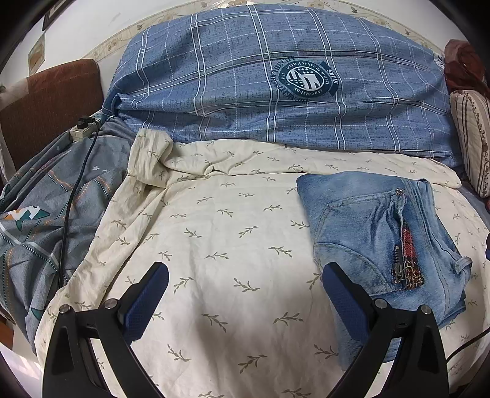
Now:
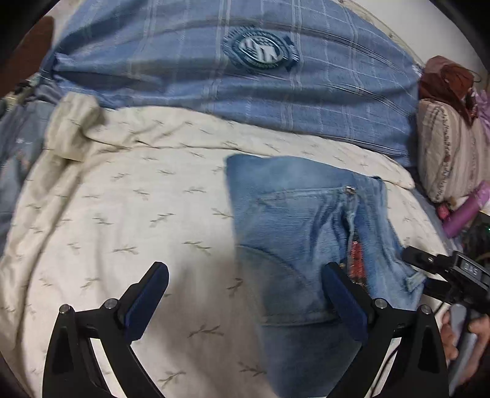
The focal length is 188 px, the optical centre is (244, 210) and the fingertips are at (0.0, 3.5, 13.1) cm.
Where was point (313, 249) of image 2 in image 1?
[374, 238]
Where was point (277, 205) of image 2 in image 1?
[342, 209]
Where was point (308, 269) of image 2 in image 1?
[371, 253]
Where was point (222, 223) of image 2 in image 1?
[300, 231]
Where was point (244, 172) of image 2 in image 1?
[314, 188]
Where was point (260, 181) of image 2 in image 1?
[327, 193]
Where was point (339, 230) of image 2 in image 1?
[392, 222]
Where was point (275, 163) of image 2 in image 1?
[337, 178]
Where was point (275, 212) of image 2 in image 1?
[342, 214]
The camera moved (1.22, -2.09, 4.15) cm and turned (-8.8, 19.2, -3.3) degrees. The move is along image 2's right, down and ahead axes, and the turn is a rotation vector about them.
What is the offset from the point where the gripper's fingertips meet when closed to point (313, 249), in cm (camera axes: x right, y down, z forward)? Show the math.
Same point in image 1: (374, 238)
Lens distortion: too large to triangulate
Depth ≈ 12.2 cm
Right of the camera ≈ 4.8 cm
Down from the camera ≈ 2.7 cm
Offset = (right, down, depth) - fingertips = (4.8, 2.7, 12.2) - (0.0, 3.5, 13.1) = (4.8, -0.8, -0.9) cm
Would the fingertips close on that exact spot? maybe
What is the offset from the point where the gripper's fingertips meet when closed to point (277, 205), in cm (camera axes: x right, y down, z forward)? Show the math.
Same point in image 1: (342, 209)
Lens distortion: significant, but it mostly cancels in the depth
Corrected for the turn = (342, 209) rotated by (8.8, -19.2, 3.3) degrees = (273, 185)
Shift in y = 185 - 205 = -20 px
Pixels from centre = 185 - 210 = -25 px
Depth = (focal length * move down - pixels from centre * move ahead) / shift = (188 * (-2.09) - (-25) * 4.15) / (-20) = (-392.92 - (-103.75)) / (-20) = -289.17 / (-20) = 14.5 cm
Right of the camera = (x - centre x) * depth / focal length = (277 - 244) * 14.5 / 188 = 2.5 cm
Down from the camera = (y - centre y) * depth / focal length = (205 - 210) * 14.5 / 188 = -0.4 cm
Offset = (right, down, depth) - fingertips = (2.5, -0.4, 14.5) - (0.0, 3.5, 13.1) = (2.5, -3.9, 1.4) cm
Would the fingertips close on that exact spot? no
